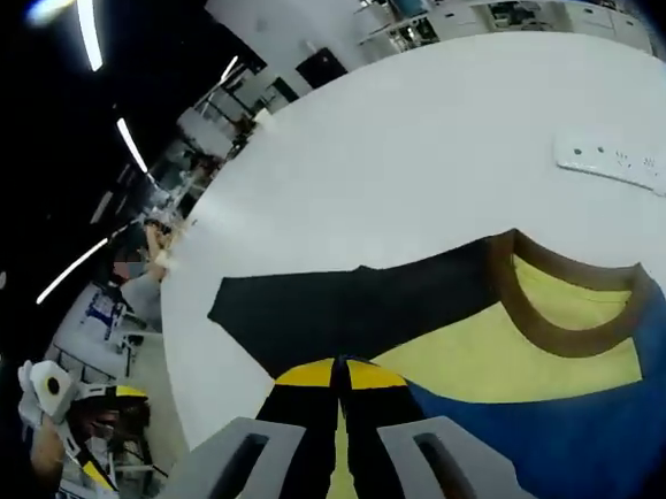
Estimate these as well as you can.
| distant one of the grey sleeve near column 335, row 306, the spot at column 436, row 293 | The grey sleeve near column 335, row 306. |
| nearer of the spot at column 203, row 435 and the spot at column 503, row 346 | The spot at column 503, row 346. |
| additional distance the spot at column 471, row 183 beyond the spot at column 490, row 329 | 7.5 centimetres. |
